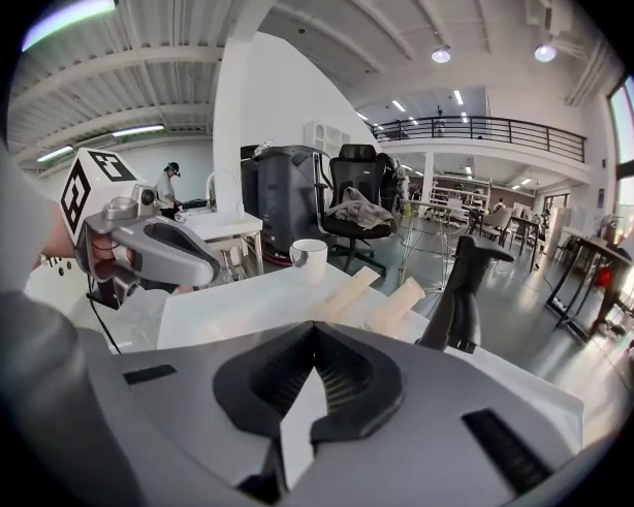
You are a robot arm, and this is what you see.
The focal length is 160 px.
> Is the cup at pixel column 308, row 260 at less than 100 mm from the camera?
no
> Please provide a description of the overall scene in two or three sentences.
The photo shows a spacious, bright indoor workspace with white walls, a high ceiling and an upper level bordered by a dark railing. In the foreground, a grey device with black gripping jaws faces a white table holding a white cup and pale, elongated objects, while another handheld device is visible on the left. Office chairs, desks and a person wearing a cap appear farther back.
> Let me know the depth of pixel column 220, row 215.
approximately 1133 mm
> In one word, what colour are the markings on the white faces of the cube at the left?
Black
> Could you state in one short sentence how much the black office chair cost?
The price of the chair cannot be determined from the photo.
